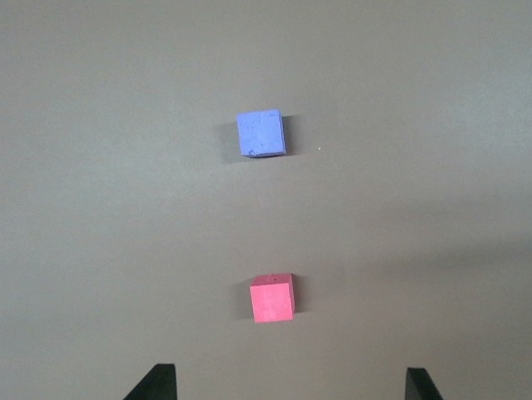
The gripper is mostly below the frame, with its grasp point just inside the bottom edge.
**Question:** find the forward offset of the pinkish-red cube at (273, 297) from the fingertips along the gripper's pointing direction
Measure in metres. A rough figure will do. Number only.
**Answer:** 0.42

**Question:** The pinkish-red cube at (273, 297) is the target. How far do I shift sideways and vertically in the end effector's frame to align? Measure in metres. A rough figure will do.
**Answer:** left: 0.06, then down: 0.06

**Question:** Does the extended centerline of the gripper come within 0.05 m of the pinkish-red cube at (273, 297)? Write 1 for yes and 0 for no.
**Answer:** 0

